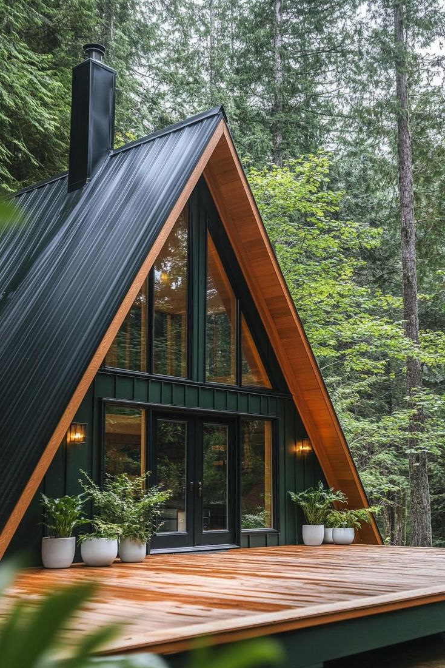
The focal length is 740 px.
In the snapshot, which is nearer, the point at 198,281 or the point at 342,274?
the point at 198,281

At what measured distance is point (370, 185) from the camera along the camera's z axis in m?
17.5

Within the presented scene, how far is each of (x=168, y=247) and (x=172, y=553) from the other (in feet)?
12.2

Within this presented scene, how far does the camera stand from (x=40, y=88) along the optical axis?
12.7m

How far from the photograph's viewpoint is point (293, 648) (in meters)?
4.41

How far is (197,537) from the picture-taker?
30.3 ft

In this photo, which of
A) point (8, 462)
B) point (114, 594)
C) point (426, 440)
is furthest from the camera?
point (426, 440)

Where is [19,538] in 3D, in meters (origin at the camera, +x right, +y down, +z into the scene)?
(-2.01, 2.02, 7.33)

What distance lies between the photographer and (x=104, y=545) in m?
7.55

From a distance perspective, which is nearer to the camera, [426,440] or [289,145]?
[426,440]

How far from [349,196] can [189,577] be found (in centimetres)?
1410

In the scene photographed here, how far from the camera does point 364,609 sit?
4868mm

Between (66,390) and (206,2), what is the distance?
1684cm

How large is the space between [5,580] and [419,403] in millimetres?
14218

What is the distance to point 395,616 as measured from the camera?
5.22 meters

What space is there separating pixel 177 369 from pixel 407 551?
382 cm

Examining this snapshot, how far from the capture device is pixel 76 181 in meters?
10.0

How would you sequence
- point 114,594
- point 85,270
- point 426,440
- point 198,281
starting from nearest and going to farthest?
point 114,594 → point 85,270 → point 198,281 → point 426,440

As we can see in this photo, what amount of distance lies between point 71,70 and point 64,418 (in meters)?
10.5

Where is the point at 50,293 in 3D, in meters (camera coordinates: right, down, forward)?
(-1.86, -0.44, 8.04)

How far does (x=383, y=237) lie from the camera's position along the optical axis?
61.7 ft

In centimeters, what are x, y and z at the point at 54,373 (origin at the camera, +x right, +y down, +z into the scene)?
(-153, 36, 675)

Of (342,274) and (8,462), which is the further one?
(342,274)
